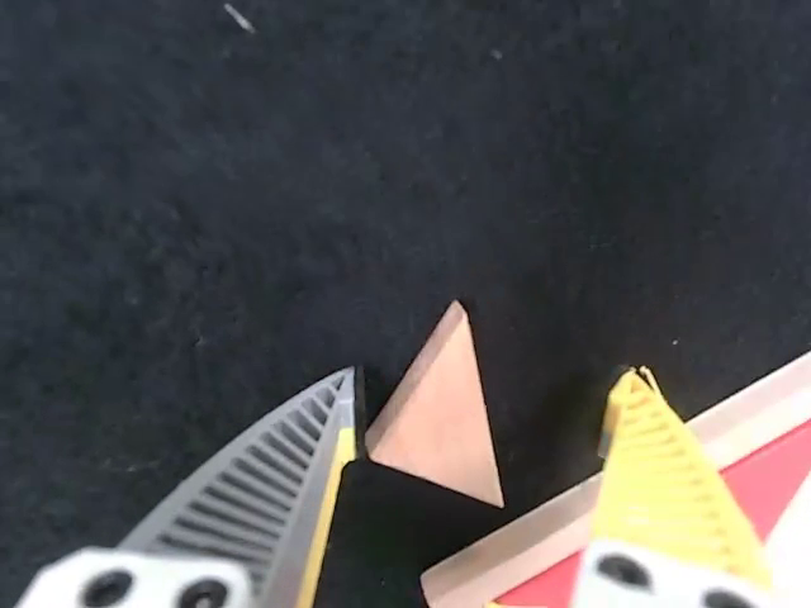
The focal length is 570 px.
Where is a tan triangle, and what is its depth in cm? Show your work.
Position in the image: (436, 413)
Endpoints: (371, 423), (485, 402)
Size in the image = √((485 − 371)² + (423 − 402)²) = 116 px
True size ≈ 2.4 cm
Depth = focal length × true size / size in the image = 570 × 2.4 / 116 = 11.8 cm
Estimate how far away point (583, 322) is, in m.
0.123
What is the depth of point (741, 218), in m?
0.122
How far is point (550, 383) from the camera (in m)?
0.126
